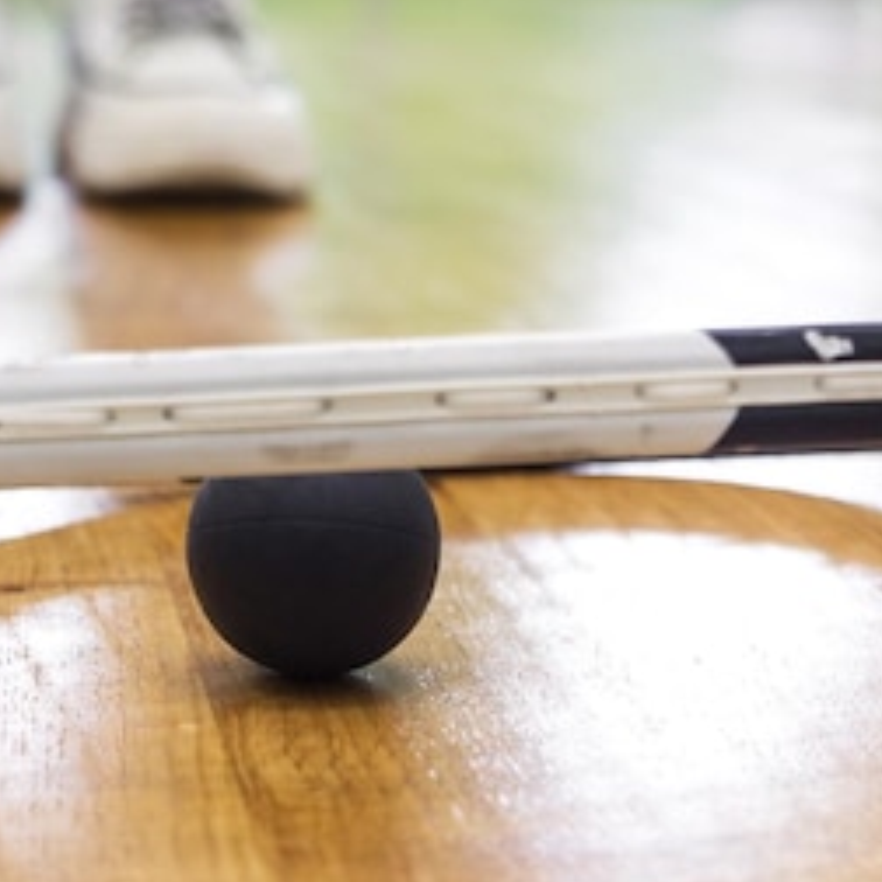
How far does the black squash ball lie from the point of view of this shot in cm? Answer: The depth is 62.2 centimetres.
Is point column 635, row 372 in excess of 31 centimetres from the lens? Answer: yes
Can you tell how far point column 561, row 729 is from the camera in cm? Answer: Around 61.9 centimetres.
